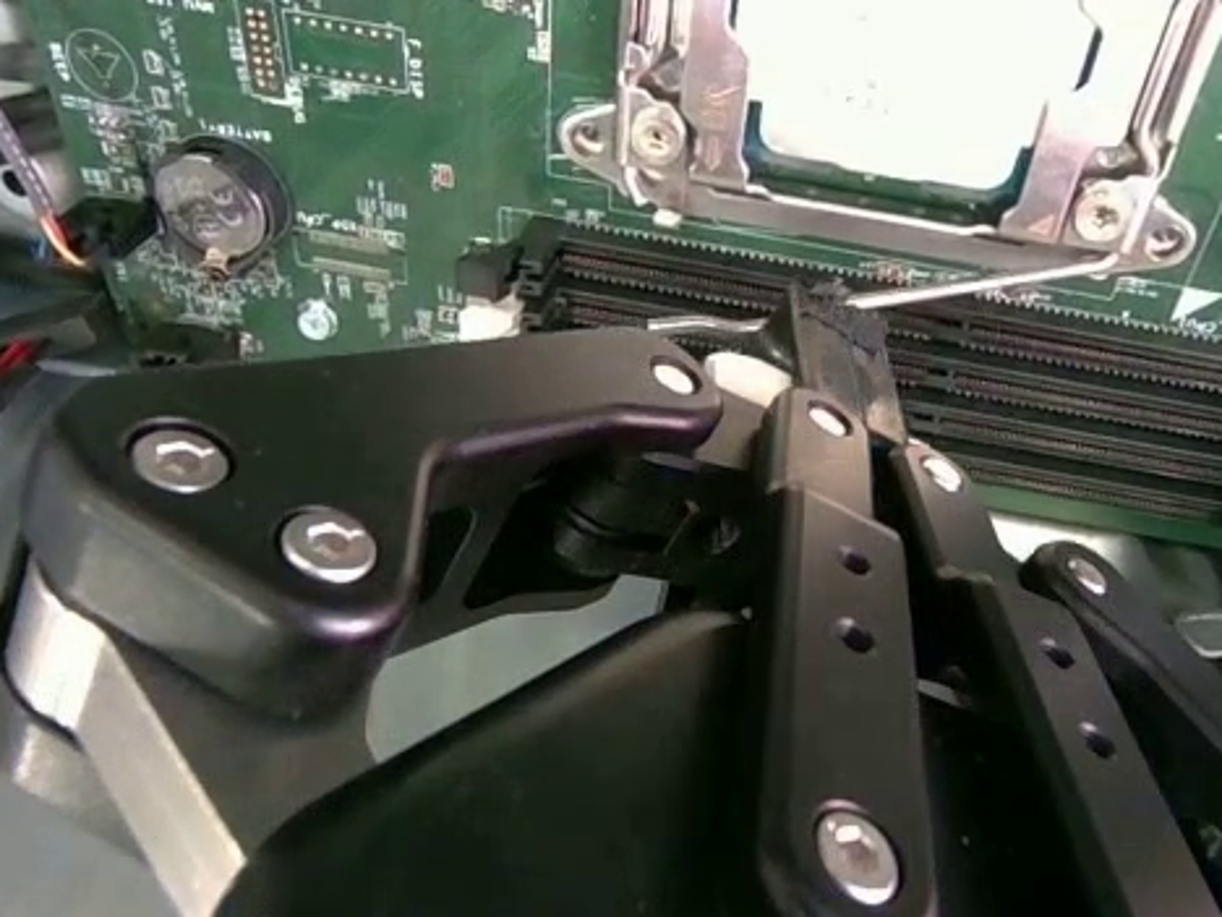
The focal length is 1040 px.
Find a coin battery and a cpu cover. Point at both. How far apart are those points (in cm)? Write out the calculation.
Coin battery: pixel (218, 202), depth ≈ 17.9 cm
Cpu cover: pixel (1189, 24), depth ≈ 14.1 cm
Offset in the image plane ≈ 15.4 cm
Depth offset = 17.9 − 14.1 = 3.8 cm
Total distance = √(offset in the image plane² + depth offset²) = √(15.4² + 3.8²) = 15.9 cm
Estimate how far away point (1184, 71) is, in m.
0.145
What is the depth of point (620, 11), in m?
0.155
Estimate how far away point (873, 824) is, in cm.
6.7
